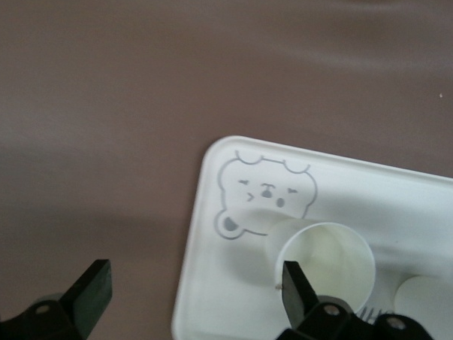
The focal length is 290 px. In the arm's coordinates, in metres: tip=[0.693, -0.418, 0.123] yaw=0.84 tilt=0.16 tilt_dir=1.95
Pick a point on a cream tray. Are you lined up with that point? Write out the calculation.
Cream tray: at (220, 283)
Spot straight below the gripper: (196, 235)
Error right in the picture ≈ 0.024 m
Error up in the picture ≈ -0.049 m
Picture right, in the arm's axes = (cos(yaw), sin(yaw)) = (cos(0.84), sin(0.84)) = (0.667, 0.745)
Picture up, in the arm's axes = (-sin(yaw), cos(yaw)) = (-0.745, 0.667)
Move = error right × picture right + error up × picture up = 0.024 × (0.667, 0.745) + (-0.049) × (-0.745, 0.667) = (0.053, -0.015) m
Goal = tip + move = (0.693, -0.418) + (0.053, -0.015) = (0.746, -0.433) m
Length of the move = √(0.053² + (-0.015)²) = 0.055 m
Lined up (within 0.02 m)? 0.055 ≥ 0.02, so no
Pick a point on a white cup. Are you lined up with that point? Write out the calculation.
White cup: at (326, 265)
Spot straight below the gripper: (196, 235)
Error right in the picture ≈ 0.133 m
Error up in the picture ≈ -0.035 m
Picture right, in the arm's axes = (cos(yaw), sin(yaw)) = (cos(0.84), sin(0.84)) = (0.667, 0.745)
Picture up, in the arm's axes = (-sin(yaw), cos(yaw)) = (-0.745, 0.667)
Move = error right × picture right + error up × picture up = 0.133 × (0.667, 0.745) + (-0.035) × (-0.745, 0.667) = (0.115, 0.076) m
Goal = tip + move = (0.693, -0.418) + (0.115, 0.076) = (0.808, -0.342) m
Length of the move = √(0.115² + 0.076²) = 0.138 m
Lined up (within 0.02 m)? 0.138 ≥ 0.02, so no
